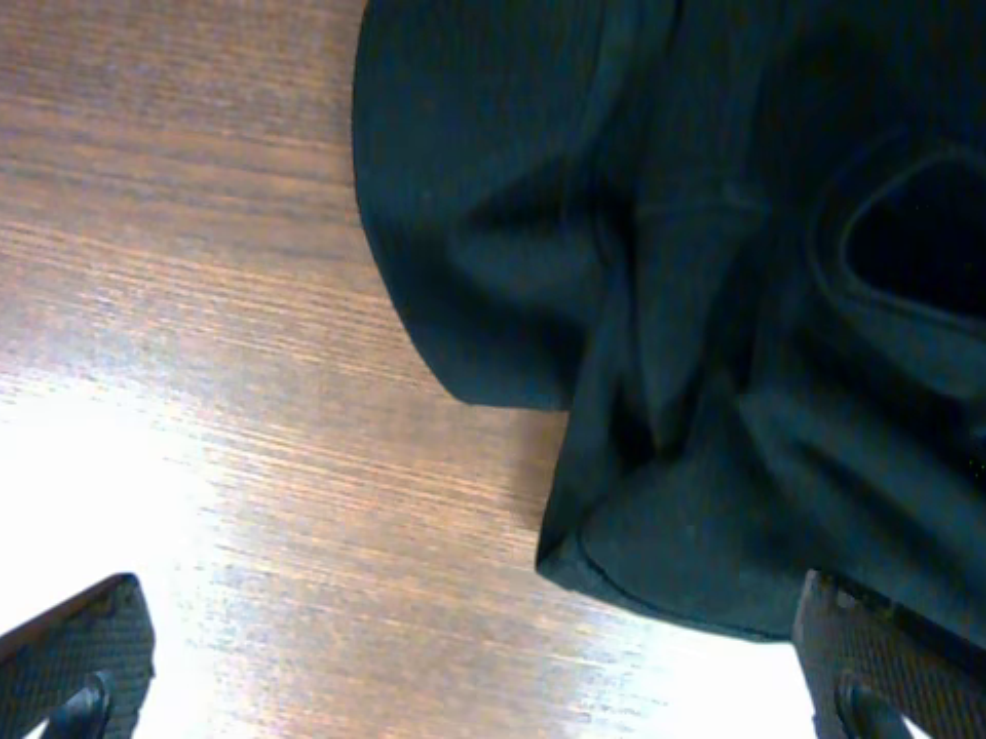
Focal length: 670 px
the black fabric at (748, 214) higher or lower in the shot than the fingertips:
higher
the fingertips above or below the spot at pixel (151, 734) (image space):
above
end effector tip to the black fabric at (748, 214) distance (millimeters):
109
